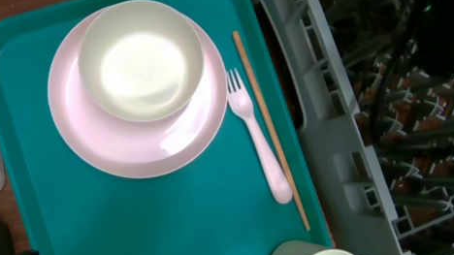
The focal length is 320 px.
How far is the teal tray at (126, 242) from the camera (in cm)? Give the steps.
Real size ≈ 30.1 cm
Edges: (19, 207), (291, 122)
Apparent size = √((291 - 19)² + (207 - 122)²) = 285 px
Distance from the camera = focal length × real size / apparent size = 320 × 30.1 / 285 = 33.8 cm
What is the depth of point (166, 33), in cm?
34.4
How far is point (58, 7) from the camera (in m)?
0.33
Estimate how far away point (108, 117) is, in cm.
33.8
